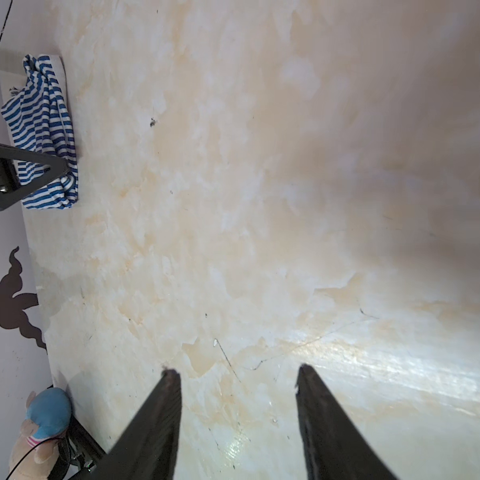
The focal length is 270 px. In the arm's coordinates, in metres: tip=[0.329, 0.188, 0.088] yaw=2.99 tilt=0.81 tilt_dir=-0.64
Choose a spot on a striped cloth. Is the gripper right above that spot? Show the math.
Striped cloth: pixel (36, 115)
Going straight down, the gripper lands at: (326, 312)
Offset right in the image ≈ -0.394 m
Offset up in the image ≈ 0.159 m
Image right, in the arm's axes = (cos(yaw), sin(yaw)) = (cos(2.99), sin(2.99)) = (-0.989, 0.151)
Image up, in the arm's axes = (-sin(yaw), cos(yaw)) = (-0.151, -0.989)
Move = offset right × image right + offset up × image up = -0.394 × (-0.989, 0.151) + 0.159 × (-0.151, -0.989) = (0.366, -0.217) m
New position = tip + move = (0.329, 0.188) + (0.366, -0.217) = (0.695, -0.029) m
Length of the move = √(0.366² + (-0.217)²) = 0.425 m
Lined up (within 0.02 m)? 0.425 ≥ 0.02, so no
